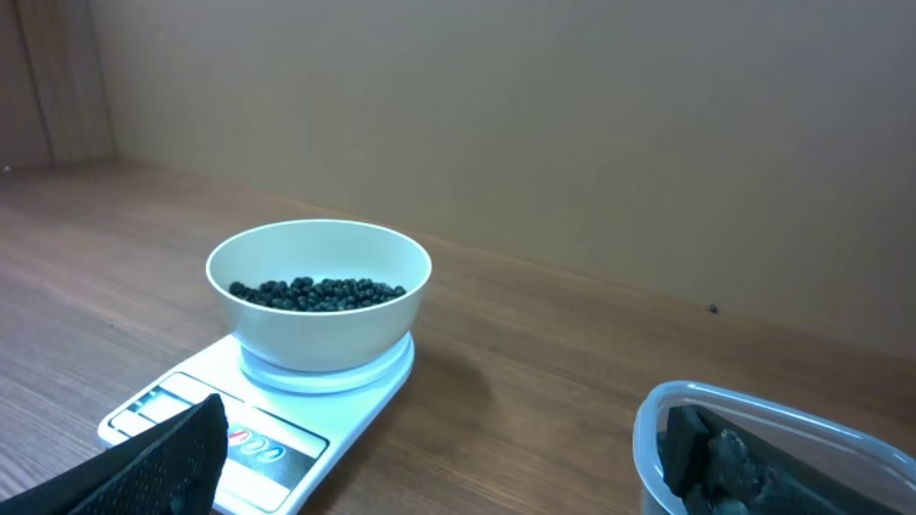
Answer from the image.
distance camera to the round white bowl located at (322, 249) (inches) ... 17.1
the round white bowl offset from gripper (L/R) (inches; positive means left) ... 4.9
